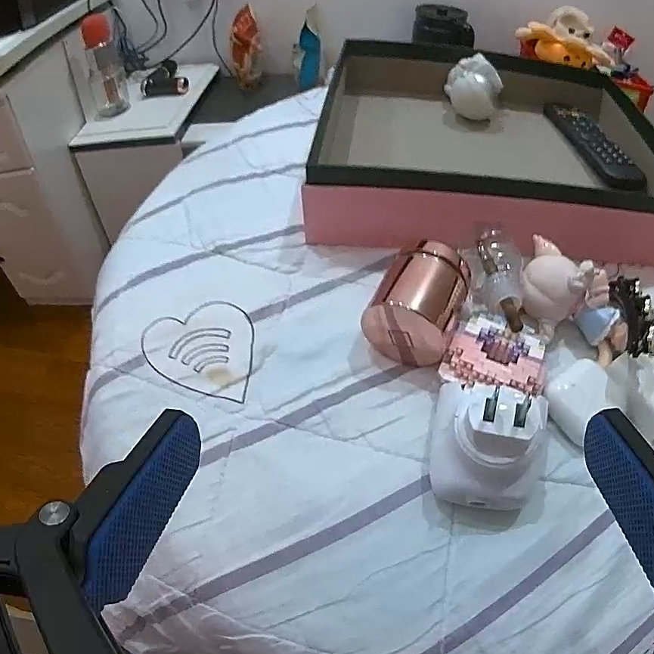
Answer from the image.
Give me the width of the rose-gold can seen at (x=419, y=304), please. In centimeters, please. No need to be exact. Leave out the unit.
4
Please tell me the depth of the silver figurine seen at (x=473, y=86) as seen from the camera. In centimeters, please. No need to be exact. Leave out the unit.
39
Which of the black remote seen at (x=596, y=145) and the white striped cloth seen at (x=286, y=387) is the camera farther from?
black remote
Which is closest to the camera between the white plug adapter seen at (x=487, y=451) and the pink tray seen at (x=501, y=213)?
white plug adapter
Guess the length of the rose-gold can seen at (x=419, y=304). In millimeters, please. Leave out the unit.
67
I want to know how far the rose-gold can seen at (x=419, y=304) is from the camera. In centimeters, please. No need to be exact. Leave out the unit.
22
